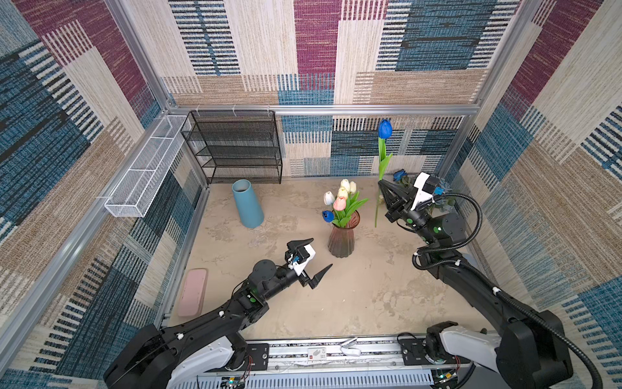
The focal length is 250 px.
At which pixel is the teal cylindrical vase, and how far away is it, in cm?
(250, 211), 97.4 cm
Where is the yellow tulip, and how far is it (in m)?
(342, 192), 0.747 m
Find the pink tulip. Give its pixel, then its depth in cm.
(339, 203), 73.3 cm
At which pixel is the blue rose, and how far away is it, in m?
(399, 174), 1.195 m
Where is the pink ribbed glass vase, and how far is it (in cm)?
(341, 241), 96.7 cm
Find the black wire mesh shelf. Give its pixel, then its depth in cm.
(229, 147), 112.9 cm
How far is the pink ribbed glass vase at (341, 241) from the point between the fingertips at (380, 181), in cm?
37.1
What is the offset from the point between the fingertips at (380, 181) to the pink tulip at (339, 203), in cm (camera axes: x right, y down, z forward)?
-10.5, 6.0, 6.4
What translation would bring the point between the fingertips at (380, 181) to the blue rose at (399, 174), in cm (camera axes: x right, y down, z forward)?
23.3, -8.0, 52.6
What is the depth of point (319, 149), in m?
1.16
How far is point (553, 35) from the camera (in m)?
0.68
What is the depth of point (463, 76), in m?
0.91
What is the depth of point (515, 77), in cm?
81.7
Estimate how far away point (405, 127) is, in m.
1.09
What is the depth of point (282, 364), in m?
0.73
